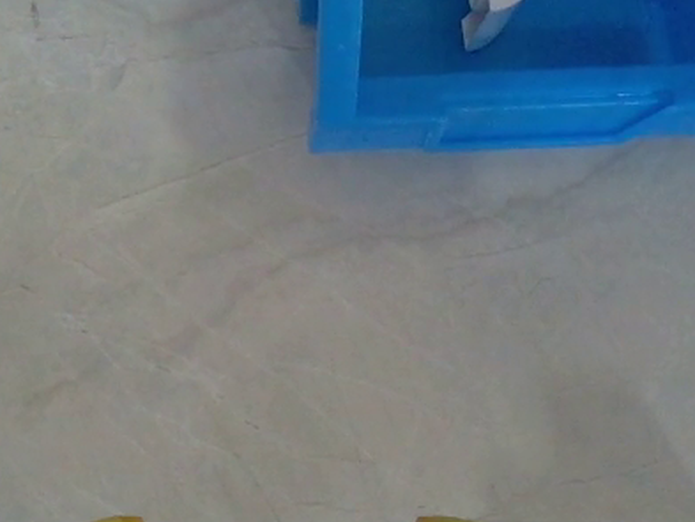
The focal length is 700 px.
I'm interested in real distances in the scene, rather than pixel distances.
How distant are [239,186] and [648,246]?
15.9cm

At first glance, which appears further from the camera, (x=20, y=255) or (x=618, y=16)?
(x=618, y=16)

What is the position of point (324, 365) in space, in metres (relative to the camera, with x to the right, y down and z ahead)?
(-0.009, 0.039, 0.258)

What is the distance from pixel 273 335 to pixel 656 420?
14.8 cm

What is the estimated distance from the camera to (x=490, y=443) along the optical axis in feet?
0.857

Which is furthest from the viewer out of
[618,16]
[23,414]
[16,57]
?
[618,16]

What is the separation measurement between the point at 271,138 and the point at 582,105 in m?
0.111

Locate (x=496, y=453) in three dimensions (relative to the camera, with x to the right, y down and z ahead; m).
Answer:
(0.055, 0.072, 0.261)

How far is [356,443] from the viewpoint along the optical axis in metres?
0.255

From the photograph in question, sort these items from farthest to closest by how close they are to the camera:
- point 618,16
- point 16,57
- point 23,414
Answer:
point 618,16
point 16,57
point 23,414

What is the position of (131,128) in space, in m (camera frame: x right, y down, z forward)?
(-0.083, -0.051, 0.263)

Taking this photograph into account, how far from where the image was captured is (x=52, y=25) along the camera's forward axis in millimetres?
266

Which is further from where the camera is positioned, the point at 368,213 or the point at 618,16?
the point at 618,16

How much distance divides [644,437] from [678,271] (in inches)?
2.57

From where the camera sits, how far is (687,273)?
0.923 ft

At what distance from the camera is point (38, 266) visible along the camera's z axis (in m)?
0.250

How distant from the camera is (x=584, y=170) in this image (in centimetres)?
28.3

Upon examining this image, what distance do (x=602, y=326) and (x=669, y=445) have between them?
50mm

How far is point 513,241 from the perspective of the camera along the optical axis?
27.5 cm

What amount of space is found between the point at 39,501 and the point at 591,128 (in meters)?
0.236

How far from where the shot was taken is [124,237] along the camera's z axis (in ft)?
0.841

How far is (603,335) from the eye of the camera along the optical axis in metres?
0.273
